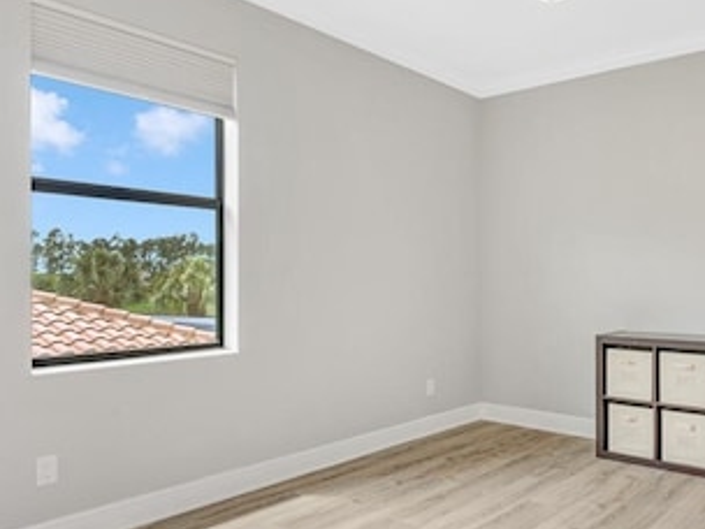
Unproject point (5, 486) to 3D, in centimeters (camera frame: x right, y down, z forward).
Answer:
(-127, 86, 281)

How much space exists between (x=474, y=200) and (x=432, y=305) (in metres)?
0.93

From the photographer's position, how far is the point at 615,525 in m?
2.66

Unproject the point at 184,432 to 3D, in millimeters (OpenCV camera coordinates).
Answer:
(-747, 803, 3275)

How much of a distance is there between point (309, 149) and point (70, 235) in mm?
1293

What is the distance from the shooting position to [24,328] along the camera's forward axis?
2.87 m

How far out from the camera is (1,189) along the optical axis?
111 inches

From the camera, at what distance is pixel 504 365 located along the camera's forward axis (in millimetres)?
4647

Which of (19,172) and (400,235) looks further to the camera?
(400,235)

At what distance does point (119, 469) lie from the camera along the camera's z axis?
3.08 meters

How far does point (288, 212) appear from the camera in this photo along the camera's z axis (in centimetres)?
370

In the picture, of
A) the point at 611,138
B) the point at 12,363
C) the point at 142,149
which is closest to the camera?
the point at 12,363

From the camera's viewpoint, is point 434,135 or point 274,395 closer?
point 274,395

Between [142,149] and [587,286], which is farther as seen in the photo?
[587,286]

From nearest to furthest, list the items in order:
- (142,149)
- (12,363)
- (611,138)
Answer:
(12,363), (142,149), (611,138)

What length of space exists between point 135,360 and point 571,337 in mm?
2696

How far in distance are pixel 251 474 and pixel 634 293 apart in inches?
99.9

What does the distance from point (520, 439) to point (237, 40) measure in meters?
2.94

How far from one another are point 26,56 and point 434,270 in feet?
8.51

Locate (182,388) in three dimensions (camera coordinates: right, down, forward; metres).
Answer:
(-0.76, 0.59, 3.28)

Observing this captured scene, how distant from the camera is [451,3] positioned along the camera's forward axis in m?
3.50

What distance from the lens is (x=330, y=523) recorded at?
2969 millimetres

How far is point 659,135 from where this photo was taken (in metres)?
3.79
